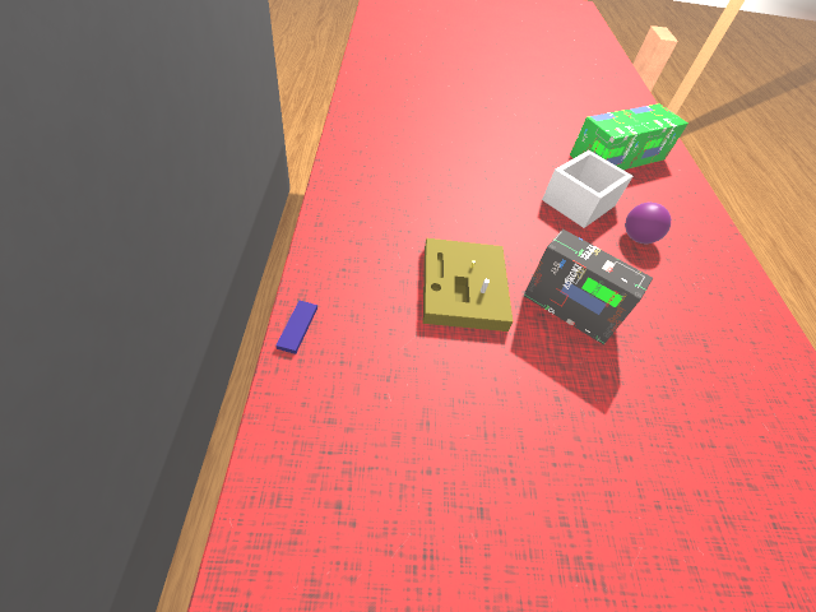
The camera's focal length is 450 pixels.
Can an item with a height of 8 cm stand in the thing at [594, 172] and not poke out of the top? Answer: no
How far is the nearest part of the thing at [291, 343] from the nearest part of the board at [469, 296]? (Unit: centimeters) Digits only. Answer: 12
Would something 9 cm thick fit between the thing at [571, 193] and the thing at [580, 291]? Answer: yes
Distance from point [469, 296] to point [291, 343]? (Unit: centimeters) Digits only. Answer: 20
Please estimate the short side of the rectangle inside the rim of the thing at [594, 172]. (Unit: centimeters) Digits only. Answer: 6
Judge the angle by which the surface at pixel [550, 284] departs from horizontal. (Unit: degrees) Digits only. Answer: 90
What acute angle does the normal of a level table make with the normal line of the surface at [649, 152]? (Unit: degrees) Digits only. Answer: 90
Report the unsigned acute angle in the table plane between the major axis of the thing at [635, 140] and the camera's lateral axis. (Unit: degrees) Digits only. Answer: 26
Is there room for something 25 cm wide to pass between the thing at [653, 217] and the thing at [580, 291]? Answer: no
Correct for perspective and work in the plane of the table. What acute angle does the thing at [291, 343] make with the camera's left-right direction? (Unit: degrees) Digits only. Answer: 77
